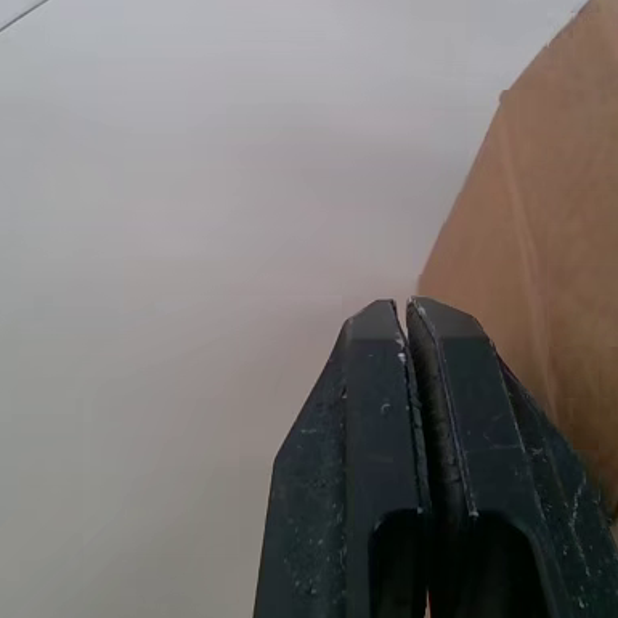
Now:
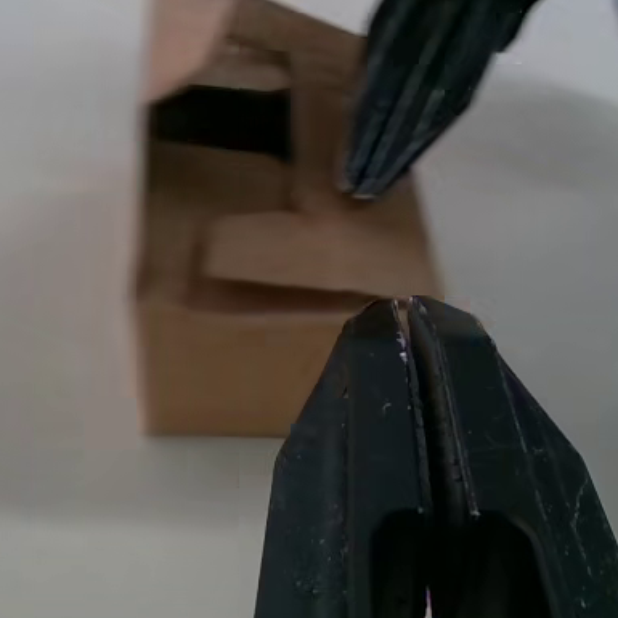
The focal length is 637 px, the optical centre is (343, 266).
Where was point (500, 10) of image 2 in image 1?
out of view
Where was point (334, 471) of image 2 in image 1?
on the gripper
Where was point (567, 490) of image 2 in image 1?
on the gripper
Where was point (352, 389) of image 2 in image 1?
on the gripper
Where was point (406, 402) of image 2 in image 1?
on the gripper
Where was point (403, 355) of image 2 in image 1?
on the gripper
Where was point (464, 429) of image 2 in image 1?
on the gripper
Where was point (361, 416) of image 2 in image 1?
on the gripper
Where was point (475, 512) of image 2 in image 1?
on the gripper
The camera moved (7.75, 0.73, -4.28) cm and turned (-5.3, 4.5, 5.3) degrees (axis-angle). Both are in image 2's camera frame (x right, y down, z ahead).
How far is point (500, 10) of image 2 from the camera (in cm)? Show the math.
Match in image 1: out of view, so can't triangulate
Depth ≈ 15.3 cm
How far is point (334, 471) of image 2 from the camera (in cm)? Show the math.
Match in image 1: it moves with the camera, so can't triangulate
Depth ≈ 6.1 cm
